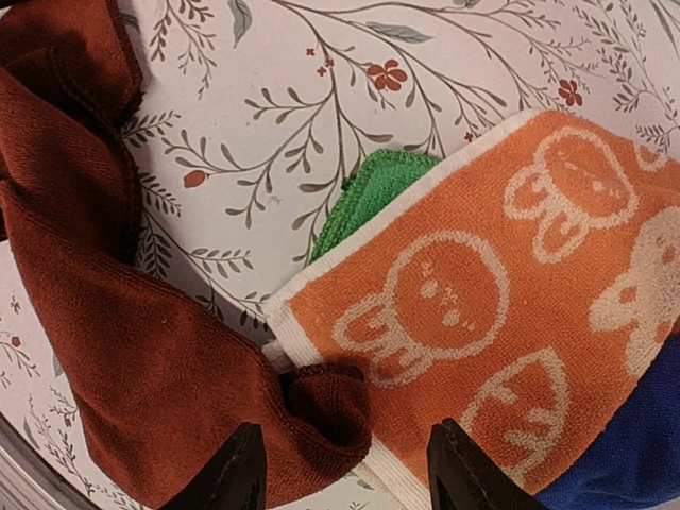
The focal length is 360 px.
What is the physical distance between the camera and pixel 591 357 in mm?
100

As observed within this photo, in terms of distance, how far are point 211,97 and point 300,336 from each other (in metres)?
0.109

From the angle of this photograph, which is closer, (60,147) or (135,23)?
(60,147)

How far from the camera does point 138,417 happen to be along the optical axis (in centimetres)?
14.3

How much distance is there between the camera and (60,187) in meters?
0.111

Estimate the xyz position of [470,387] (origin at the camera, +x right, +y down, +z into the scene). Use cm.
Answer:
(4.6, 4.8, 11.8)

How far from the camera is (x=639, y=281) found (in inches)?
3.89

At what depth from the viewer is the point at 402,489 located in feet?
0.395

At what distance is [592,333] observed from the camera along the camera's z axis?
103mm

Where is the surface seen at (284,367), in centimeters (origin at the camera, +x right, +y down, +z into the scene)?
(-2.4, 4.7, 14.4)

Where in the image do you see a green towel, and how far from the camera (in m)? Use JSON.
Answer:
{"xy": [372, 191], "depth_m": 0.134}

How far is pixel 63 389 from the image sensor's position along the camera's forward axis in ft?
0.533

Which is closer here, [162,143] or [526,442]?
[526,442]

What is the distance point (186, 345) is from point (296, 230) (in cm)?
6.8

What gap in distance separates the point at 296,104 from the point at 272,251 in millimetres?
63

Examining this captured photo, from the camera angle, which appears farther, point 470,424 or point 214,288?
point 214,288

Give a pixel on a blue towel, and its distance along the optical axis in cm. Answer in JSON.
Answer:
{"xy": [627, 446], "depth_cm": 8.7}

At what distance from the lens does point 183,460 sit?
139 millimetres

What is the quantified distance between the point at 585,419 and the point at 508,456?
0.097 ft
